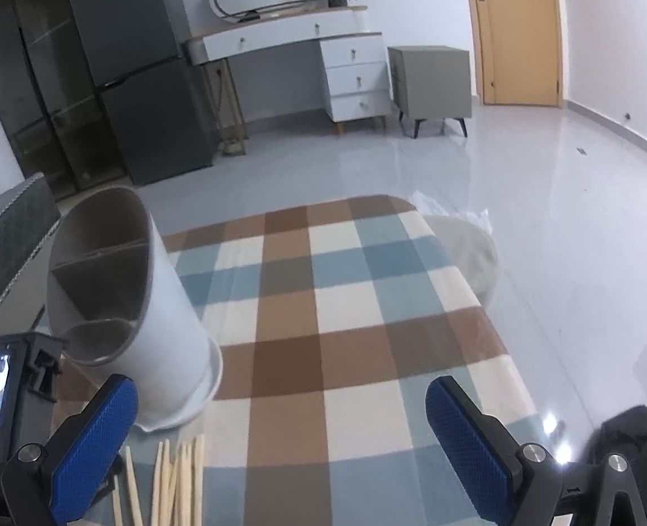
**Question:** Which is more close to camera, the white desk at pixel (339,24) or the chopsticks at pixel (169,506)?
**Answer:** chopsticks

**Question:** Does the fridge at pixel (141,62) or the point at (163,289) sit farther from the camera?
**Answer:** fridge at pixel (141,62)

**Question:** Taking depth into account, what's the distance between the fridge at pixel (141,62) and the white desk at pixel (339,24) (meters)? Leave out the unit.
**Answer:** 1.004

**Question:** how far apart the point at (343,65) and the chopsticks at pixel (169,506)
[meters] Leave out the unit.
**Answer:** 1.857

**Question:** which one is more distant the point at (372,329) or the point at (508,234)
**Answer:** point at (508,234)

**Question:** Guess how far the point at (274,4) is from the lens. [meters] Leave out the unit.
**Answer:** 1.636

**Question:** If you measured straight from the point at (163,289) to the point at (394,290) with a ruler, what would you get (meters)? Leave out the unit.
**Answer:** 0.230

